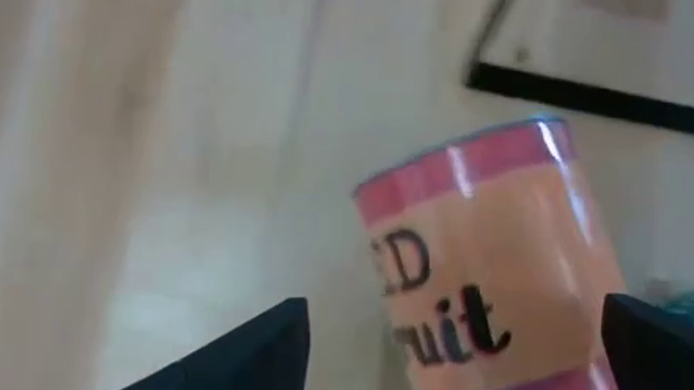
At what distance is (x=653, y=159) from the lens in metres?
0.174

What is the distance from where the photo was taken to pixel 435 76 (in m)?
0.180

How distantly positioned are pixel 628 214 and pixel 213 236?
0.468ft

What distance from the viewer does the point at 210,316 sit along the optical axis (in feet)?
0.538

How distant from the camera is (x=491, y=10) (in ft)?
0.608

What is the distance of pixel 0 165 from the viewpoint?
6.84 inches

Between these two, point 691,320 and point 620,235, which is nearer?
point 691,320

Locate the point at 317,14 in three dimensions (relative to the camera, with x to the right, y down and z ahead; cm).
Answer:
(-1.0, -6.2, 18.4)

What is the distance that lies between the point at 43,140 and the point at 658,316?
0.181 m

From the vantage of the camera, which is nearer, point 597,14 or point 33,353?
point 33,353

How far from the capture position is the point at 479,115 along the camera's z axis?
17.7 cm

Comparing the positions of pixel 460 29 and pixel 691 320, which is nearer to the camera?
pixel 691 320

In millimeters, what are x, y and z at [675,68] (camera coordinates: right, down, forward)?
(124, -48, 181)

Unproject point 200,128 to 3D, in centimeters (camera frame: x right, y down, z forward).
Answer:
(-4.7, -2.2, 17.6)

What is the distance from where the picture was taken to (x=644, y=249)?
16.8 centimetres

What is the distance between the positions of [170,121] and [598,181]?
14.8cm

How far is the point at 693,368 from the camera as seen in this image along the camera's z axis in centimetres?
7.0

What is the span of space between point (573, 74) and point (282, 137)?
0.350 feet

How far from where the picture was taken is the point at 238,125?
17.7cm

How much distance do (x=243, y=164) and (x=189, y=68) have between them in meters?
0.037

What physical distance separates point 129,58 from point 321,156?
71mm
